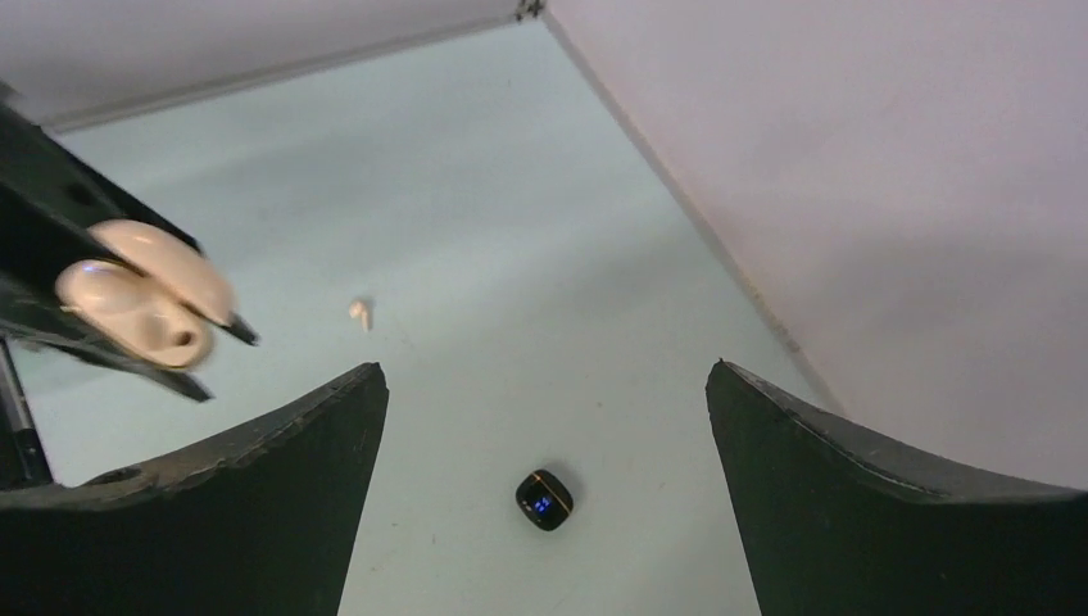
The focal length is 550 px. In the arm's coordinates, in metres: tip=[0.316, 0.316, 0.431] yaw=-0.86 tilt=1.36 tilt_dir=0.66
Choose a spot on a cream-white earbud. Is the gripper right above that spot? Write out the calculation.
Cream-white earbud: pixel (114, 298)
Spot straight below the gripper: (442, 524)
Error right in the picture ≈ -0.143 m
Error up in the picture ≈ 0.039 m
Picture right, in the arm's axes = (cos(yaw), sin(yaw)) = (cos(-0.86), sin(-0.86)) = (0.652, -0.758)
Picture up, in the arm's axes = (-sin(yaw), cos(yaw)) = (0.758, 0.652)
Move = error right × picture right + error up × picture up = -0.143 × (0.652, -0.758) + 0.039 × (0.758, 0.652) = (-0.064, 0.134) m
Goal = tip + move = (0.316, 0.316) + (-0.064, 0.134) = (0.252, 0.450) m
Distance to move = √((-0.064)² + 0.134²) = 0.148 m
Lined up (within 0.02 m)? 0.148 ≥ 0.02, so no
